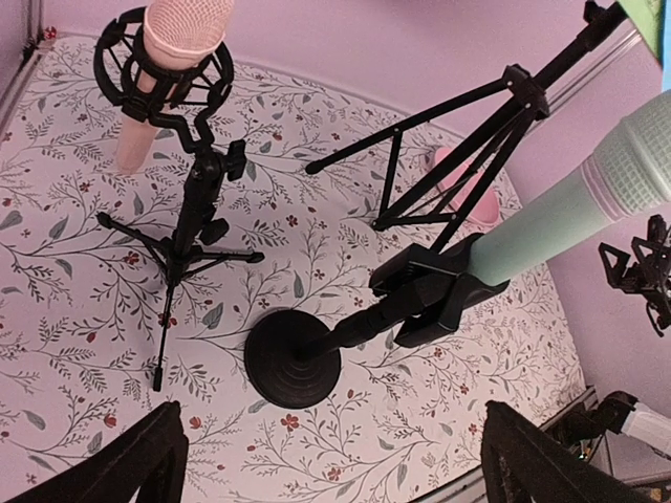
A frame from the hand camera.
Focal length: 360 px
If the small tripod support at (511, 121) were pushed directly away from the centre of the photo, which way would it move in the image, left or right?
right

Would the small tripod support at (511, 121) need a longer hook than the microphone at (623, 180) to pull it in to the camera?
yes

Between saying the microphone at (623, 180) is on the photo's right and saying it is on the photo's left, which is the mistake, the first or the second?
the second

